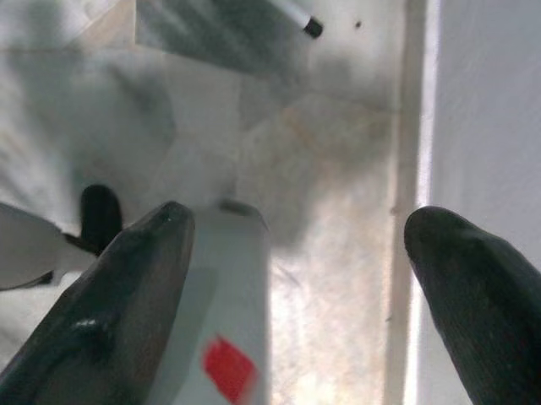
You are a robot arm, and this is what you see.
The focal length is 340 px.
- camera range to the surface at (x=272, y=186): 63.5 centimeters
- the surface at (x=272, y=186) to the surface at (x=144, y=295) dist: 57.2 centimeters
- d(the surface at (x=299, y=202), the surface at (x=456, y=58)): 33.3 centimeters
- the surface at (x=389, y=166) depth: 64.1 centimeters
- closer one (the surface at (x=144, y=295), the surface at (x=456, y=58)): the surface at (x=144, y=295)
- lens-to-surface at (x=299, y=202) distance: 63.8 centimeters
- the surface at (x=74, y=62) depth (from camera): 62.2 centimeters
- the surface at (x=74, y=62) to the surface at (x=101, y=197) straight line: 24.7 centimeters
